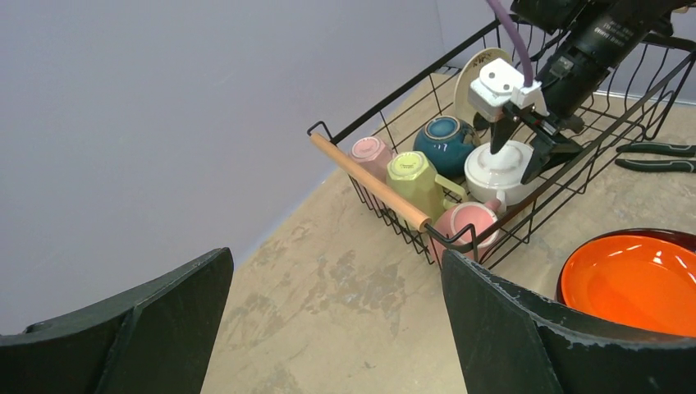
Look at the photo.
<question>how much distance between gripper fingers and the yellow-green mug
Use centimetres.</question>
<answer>36.5 centimeters.</answer>
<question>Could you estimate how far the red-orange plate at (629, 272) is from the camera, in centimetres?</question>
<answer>40.6 centimeters.</answer>
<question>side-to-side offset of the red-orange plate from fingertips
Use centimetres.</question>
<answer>32.9 centimeters to the right.</answer>
